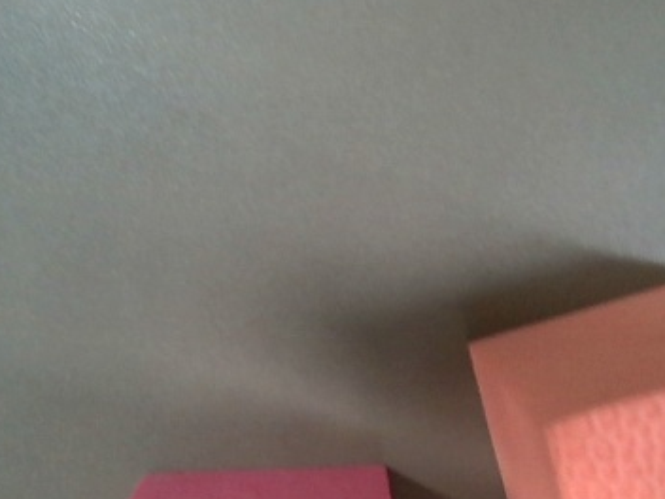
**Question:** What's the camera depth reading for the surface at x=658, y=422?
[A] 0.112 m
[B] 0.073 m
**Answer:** [A] 0.112 m

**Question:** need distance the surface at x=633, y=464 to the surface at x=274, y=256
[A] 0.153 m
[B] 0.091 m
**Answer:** [B] 0.091 m

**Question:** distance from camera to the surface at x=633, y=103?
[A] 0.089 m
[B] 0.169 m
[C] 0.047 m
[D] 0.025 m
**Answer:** [B] 0.169 m

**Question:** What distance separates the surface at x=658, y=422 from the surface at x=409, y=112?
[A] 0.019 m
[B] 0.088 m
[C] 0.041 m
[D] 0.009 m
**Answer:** [B] 0.088 m

